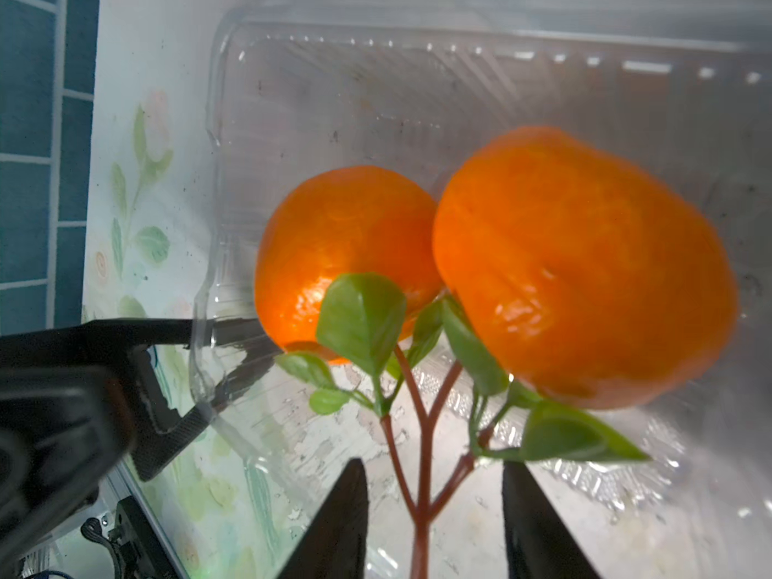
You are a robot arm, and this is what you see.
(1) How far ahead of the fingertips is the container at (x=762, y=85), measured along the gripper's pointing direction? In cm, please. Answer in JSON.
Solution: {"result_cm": 3.7}
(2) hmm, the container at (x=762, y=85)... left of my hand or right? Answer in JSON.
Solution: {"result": "right"}
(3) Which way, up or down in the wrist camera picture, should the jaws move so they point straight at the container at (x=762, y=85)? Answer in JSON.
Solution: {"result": "up"}
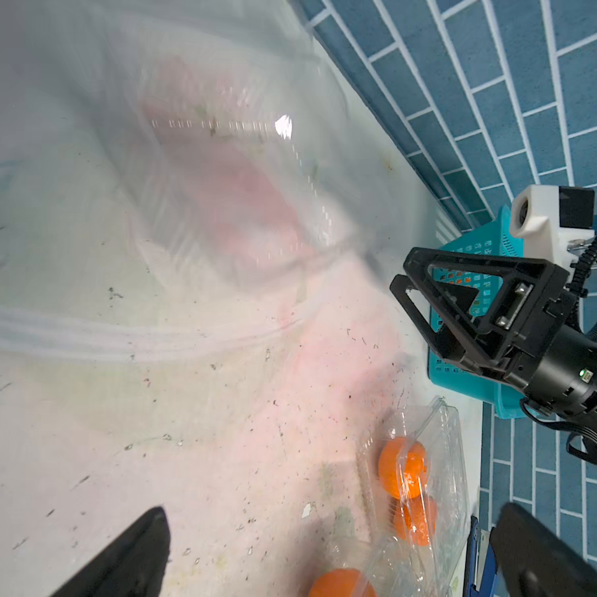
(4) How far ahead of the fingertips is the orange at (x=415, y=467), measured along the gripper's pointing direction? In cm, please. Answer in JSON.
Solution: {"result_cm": 18.8}
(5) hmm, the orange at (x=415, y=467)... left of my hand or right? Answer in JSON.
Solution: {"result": "right"}
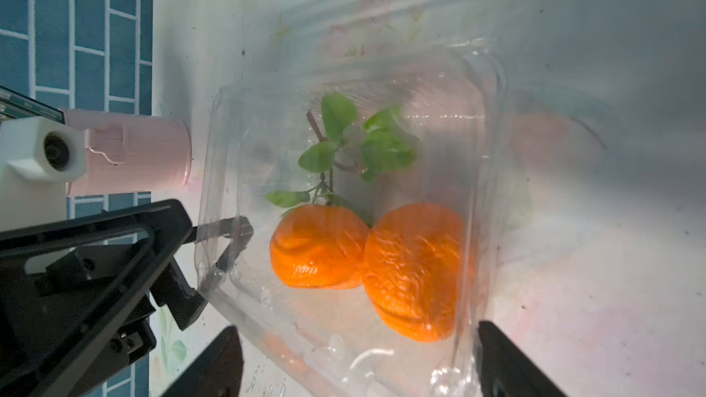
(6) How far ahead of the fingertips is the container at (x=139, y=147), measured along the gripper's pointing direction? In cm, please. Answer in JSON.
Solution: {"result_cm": 25.1}
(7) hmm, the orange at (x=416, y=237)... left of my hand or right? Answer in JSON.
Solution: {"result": "right"}
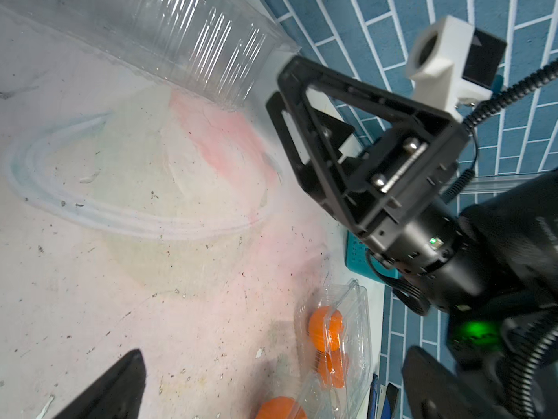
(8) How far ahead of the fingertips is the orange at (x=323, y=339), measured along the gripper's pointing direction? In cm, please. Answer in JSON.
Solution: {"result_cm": 20.0}
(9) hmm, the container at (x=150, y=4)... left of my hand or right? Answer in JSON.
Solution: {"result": "left"}
